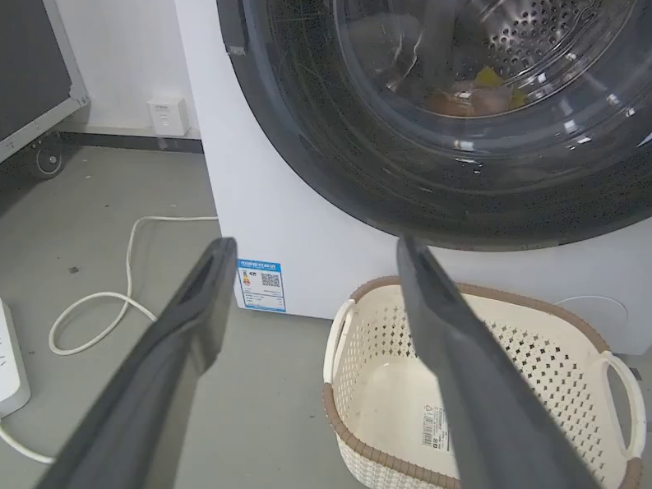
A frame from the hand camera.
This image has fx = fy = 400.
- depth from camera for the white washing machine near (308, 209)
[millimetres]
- The white washing machine near (308, 209) is at a depth of 511 millimetres.
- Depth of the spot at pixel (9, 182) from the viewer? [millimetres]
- The camera is separated from the spot at pixel (9, 182) by 1077 millimetres.
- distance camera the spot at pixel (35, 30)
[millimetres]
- The distance between the lens and the spot at pixel (35, 30) is 905 millimetres.
